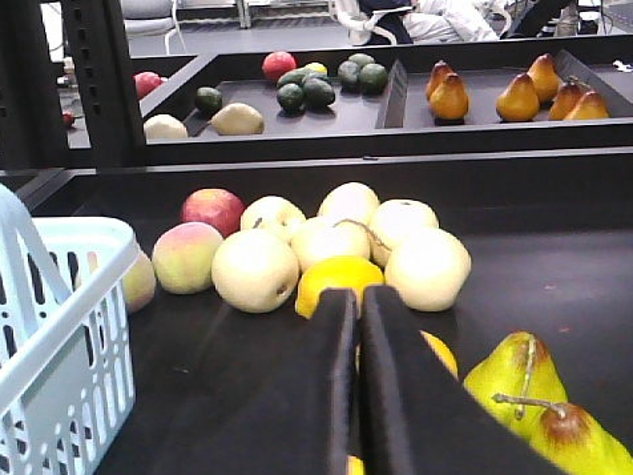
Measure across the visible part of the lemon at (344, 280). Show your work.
Actual span ≈ 8.4 cm
Edge pixels: (298, 293), (381, 270)
Apparent span = √((381 − 298)² + (293 − 270)²) = 86 px
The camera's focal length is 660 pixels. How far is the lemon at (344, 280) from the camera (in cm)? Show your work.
Distance from the camera = focal length × actual span / apparent span = 660 × 8.4 / 86 = 64.5 cm
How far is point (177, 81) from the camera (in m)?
1.35
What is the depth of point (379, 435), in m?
0.09
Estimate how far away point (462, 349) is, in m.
0.59
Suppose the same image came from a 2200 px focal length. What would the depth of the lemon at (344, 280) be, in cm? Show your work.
Distance from the camera = focal length × actual span / apparent span = 2200 × 8.4 / 86 = 214.9 cm
